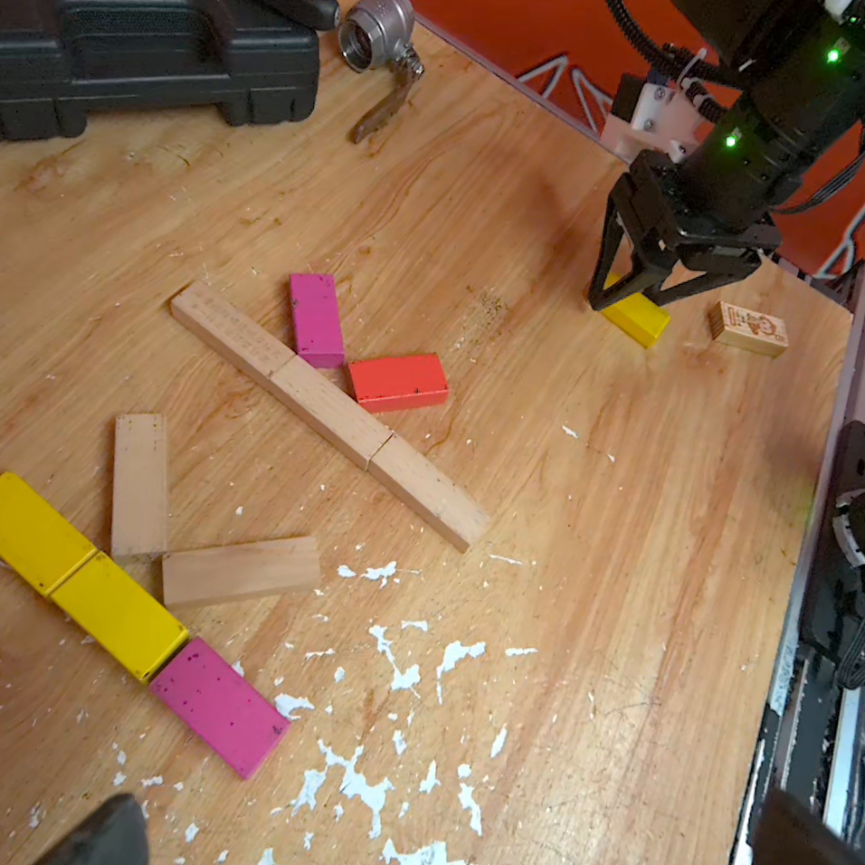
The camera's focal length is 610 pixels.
object length the purple block at pixel (207, 693) = 0.060 meters
foreground pick, the small yellow block at pixel (105, 599) vs the orange block at pixel (394, 380) = The small yellow block
measured distance the purple block at pixel (207, 693) to the small yellow block at pixel (105, 599) = 0.064 meters
longest extent of the small yellow block at pixel (105, 599) = 0.059 meters
